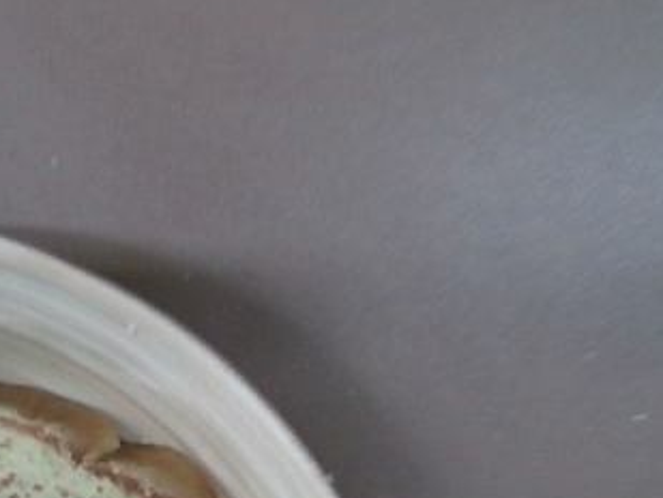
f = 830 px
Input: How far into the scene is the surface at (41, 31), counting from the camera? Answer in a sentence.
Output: Along the camera's viewing axis, the surface at (41, 31) is 23.0 cm out.
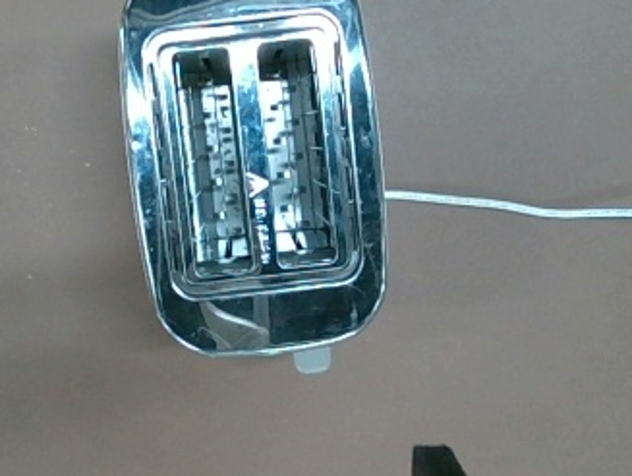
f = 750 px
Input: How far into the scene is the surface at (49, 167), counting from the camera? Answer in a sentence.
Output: Along the camera's viewing axis, the surface at (49, 167) is 61.7 cm out.
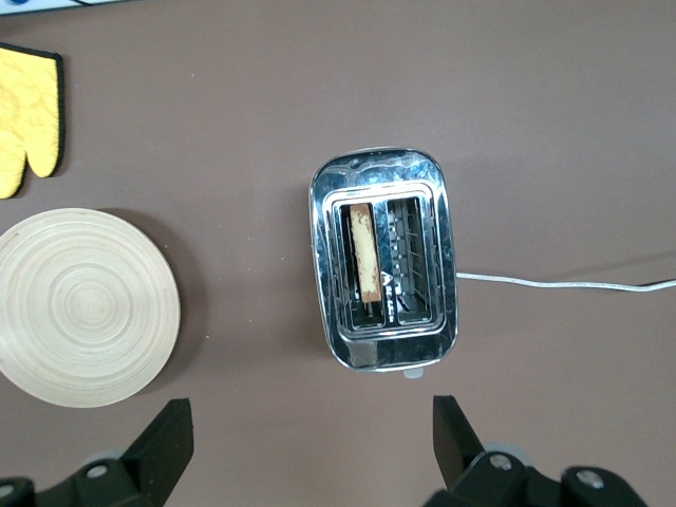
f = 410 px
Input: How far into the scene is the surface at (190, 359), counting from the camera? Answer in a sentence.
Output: Along the camera's viewing axis, the surface at (190, 359) is 64.7 cm out.
